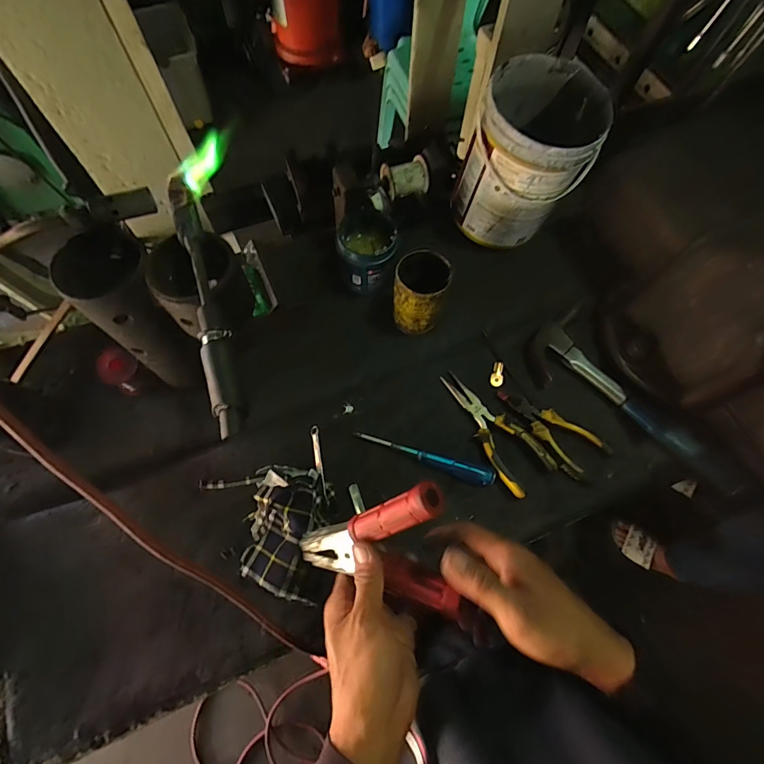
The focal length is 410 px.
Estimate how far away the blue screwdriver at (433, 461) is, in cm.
56.0
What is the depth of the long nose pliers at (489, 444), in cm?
57.5
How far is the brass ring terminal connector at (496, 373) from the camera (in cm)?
62.1
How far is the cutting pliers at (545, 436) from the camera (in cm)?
57.6
